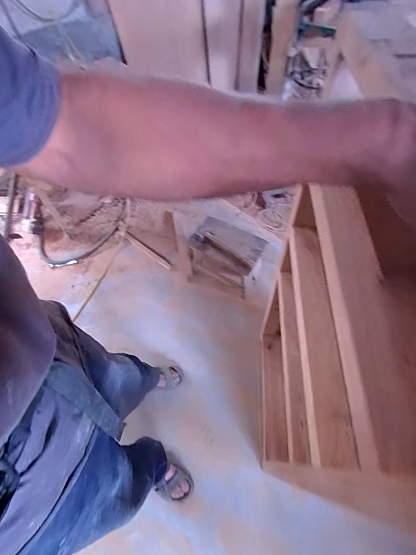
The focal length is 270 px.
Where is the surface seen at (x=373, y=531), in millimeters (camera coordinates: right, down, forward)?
(561, 859, 923)

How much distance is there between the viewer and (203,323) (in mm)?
1459

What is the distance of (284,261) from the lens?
2.695 ft

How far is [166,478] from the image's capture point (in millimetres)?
1049

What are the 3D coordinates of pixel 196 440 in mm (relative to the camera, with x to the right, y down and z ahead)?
(-50, 699, 1170)

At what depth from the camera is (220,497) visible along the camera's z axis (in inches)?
41.05

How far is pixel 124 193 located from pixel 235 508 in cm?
123.9

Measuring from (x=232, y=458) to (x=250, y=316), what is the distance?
62.9 cm

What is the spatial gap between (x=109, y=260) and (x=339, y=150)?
1674mm

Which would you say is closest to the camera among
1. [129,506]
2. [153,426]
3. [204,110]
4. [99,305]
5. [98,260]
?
[204,110]

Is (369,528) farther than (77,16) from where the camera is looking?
No

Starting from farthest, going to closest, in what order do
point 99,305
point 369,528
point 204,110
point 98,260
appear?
point 98,260 > point 99,305 > point 369,528 > point 204,110

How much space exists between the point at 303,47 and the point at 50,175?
257.9cm

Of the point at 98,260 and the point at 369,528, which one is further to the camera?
the point at 98,260

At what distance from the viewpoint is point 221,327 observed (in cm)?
143.4

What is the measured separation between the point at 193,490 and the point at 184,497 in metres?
0.04

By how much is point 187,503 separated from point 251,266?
96.7cm

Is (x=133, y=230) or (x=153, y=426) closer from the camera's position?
(x=153, y=426)

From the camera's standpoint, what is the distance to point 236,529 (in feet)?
3.24

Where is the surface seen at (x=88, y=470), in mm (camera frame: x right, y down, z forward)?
(-213, 344, 486)

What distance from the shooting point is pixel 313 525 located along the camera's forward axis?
968 mm

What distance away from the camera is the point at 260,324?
1381 millimetres

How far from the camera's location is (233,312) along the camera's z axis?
1.44 m
